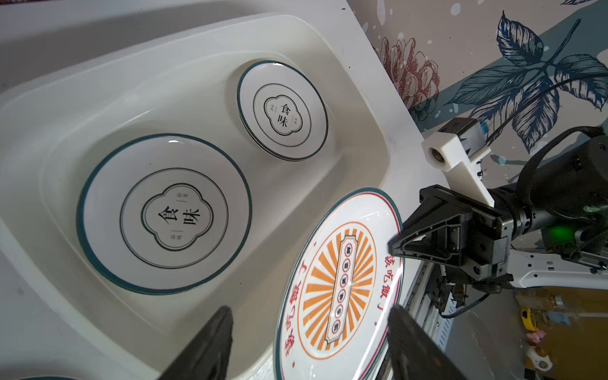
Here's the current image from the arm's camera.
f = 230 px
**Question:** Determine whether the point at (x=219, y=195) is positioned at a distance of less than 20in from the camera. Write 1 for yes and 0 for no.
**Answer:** 1

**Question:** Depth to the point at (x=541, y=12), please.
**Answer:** 18.2in.

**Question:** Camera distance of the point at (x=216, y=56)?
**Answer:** 13.5in.

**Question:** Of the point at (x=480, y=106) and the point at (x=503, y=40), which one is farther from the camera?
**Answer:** The point at (x=480, y=106).

